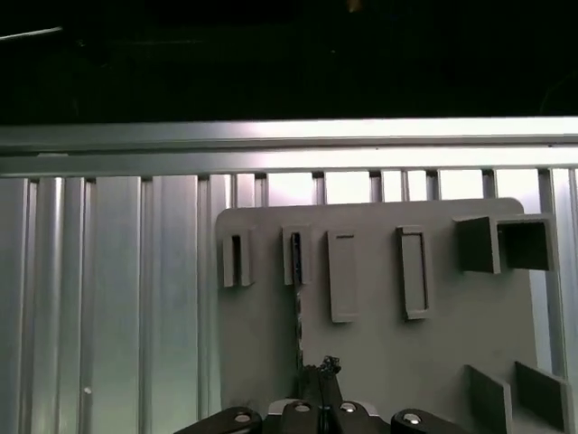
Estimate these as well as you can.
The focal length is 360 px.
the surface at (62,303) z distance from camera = 24 centimetres
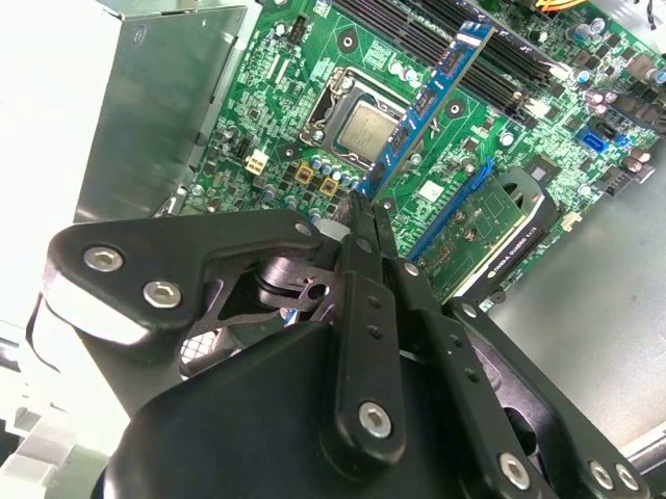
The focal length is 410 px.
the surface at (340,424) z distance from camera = 6 centimetres
